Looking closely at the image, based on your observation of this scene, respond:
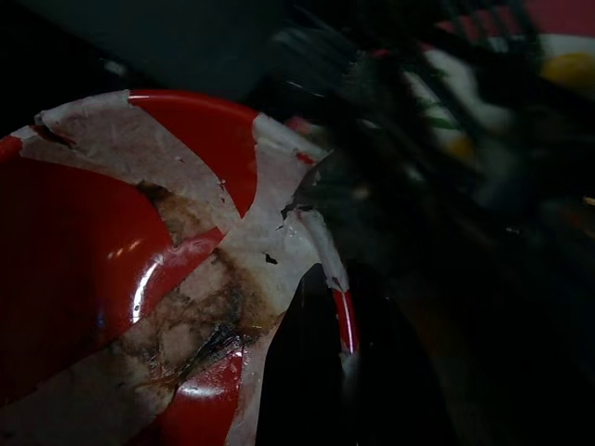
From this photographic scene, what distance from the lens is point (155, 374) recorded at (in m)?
0.135

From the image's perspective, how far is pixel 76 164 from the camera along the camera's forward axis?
108 millimetres

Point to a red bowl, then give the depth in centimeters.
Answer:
[85, 260], 12.8 centimeters

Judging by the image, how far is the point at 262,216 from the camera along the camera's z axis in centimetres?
12.4

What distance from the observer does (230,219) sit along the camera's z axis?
131mm

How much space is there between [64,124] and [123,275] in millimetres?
61

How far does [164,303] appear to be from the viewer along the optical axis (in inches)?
5.40

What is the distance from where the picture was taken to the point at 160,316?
13.7 centimetres

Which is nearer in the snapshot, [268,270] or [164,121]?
[164,121]

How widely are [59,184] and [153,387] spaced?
0.254ft

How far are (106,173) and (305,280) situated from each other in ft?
0.247

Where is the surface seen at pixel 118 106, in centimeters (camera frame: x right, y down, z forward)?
(-4.5, -2.8, 9.2)

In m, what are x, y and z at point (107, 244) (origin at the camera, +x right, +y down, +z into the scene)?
(-0.068, 0.008, 0.130)

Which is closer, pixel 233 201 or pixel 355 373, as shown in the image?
pixel 355 373

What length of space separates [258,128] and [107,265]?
0.266 ft

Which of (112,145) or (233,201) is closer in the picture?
(112,145)

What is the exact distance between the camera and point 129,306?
5.39 inches

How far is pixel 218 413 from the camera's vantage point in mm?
129
